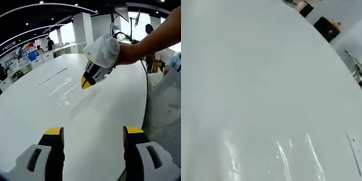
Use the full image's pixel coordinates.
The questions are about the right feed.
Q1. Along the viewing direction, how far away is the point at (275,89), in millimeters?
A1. Approximately 298 millimeters.

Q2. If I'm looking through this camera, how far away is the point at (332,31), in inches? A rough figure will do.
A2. Looks like 87 inches.

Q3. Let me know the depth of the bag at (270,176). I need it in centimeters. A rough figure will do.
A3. 17 centimeters.

